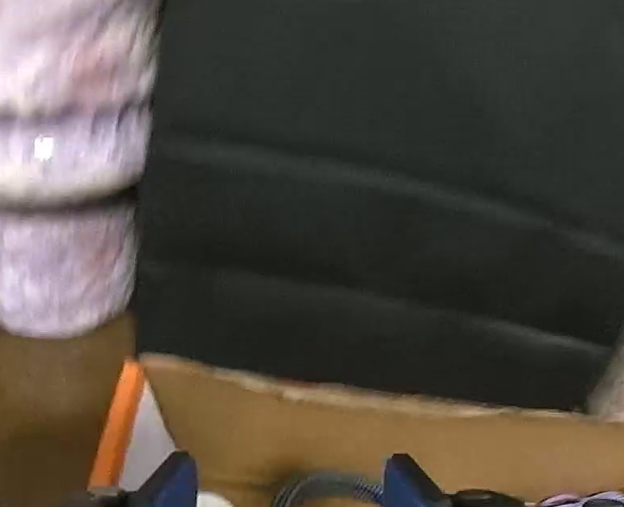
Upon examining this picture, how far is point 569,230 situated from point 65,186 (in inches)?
9.19

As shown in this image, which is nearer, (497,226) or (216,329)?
(497,226)

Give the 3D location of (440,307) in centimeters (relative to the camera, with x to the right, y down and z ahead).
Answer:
(6.4, 2.6, 29.3)

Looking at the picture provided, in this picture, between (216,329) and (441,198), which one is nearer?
(441,198)

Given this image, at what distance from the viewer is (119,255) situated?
1.002 ft

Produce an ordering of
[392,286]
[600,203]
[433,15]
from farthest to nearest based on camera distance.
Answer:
[392,286] > [600,203] > [433,15]

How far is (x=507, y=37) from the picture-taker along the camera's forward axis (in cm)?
22.4

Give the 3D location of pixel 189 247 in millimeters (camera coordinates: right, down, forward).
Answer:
(-57, -3, 279)

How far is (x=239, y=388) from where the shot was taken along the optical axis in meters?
0.225

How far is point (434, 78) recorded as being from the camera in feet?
0.773

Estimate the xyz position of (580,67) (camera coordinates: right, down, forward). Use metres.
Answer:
(0.112, -0.080, 0.227)

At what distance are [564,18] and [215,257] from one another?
0.625ft

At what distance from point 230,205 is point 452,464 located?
15.3cm

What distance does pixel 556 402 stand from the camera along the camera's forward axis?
0.318 m

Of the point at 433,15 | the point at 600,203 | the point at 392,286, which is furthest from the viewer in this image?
the point at 392,286

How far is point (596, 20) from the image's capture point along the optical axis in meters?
0.215

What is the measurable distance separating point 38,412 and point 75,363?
1.49 inches

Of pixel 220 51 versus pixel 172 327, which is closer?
pixel 220 51

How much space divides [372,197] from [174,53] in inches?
4.15

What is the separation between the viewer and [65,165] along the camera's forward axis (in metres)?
0.250

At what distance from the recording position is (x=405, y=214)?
268 millimetres

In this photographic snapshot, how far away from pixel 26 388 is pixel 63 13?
18.5 cm

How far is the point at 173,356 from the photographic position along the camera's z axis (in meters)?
0.311
